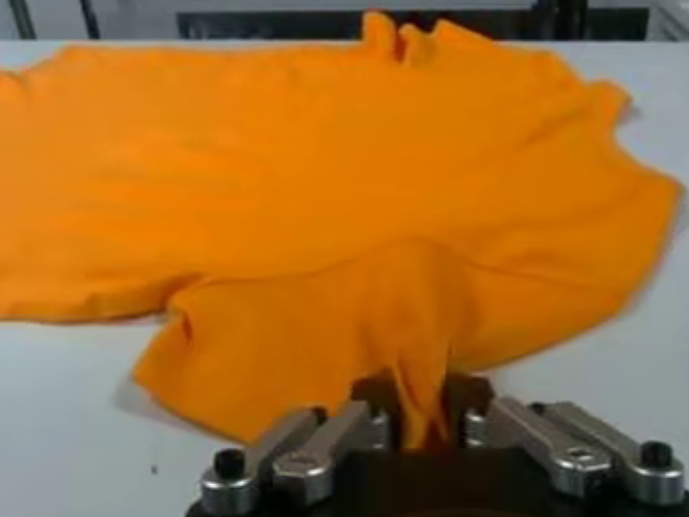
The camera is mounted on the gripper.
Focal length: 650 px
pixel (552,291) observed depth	27.0 centimetres
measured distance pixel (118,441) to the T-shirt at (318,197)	18.4 centimetres
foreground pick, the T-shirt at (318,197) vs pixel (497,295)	pixel (497,295)
